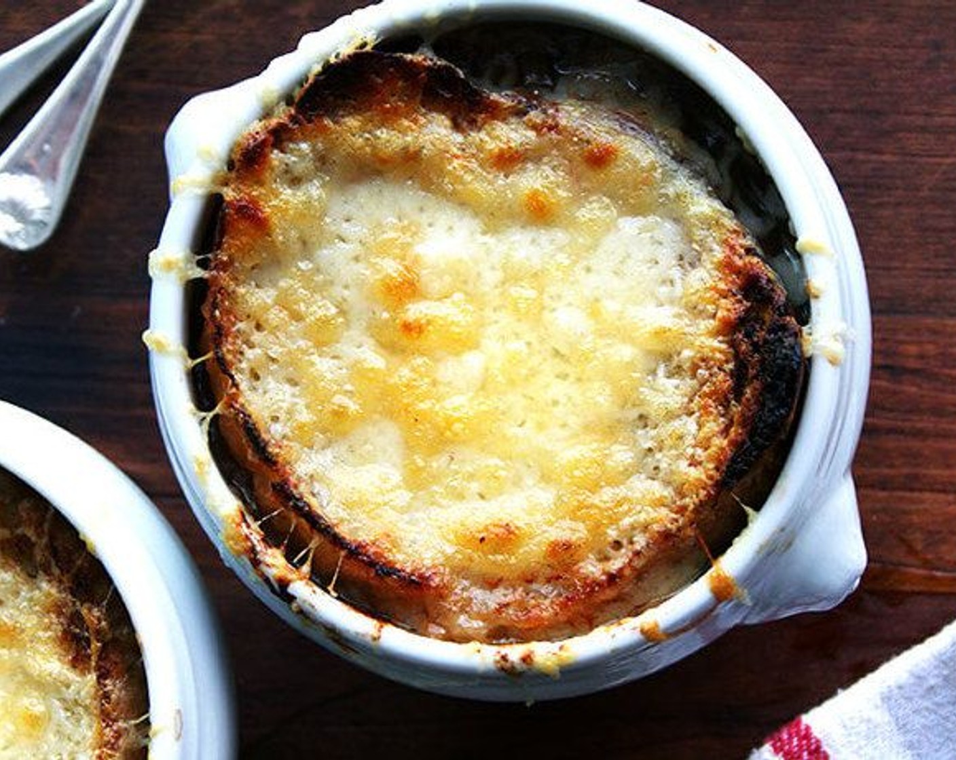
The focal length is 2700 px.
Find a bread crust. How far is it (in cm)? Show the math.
Position in the image: (432, 591)
Endpoints: (222, 213), (719, 547)
Size in the image = √((719 − 222)² + (547 − 213)²) = 599 px
Physical size ≈ 9.6 cm
Depth = focal length × physical size / size in the image = 2700 × 9.6 / 599 = 43.3 cm
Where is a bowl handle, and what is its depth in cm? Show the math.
Position in the image: (813, 562)
Endpoints: (762, 621), (855, 491)
Size in the image = √((855 − 762)² + (621 − 491)²) = 160 px
Physical size ≈ 2.6 cm
Depth = focal length × physical size / size in the image = 2700 × 2.6 / 160 = 43.9 cm
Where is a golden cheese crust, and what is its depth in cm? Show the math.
Position in the image: (485, 352)
Endpoints: (231, 161), (728, 538)
Size in the image = √((728 − 231)² + (538 − 161)²) = 624 px
Physical size ≈ 10.1 cm
Depth = focal length × physical size / size in the image = 2700 × 10.1 / 624 = 43.7 cm
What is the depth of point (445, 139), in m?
0.442
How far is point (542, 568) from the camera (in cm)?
43.2
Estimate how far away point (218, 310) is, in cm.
43.7
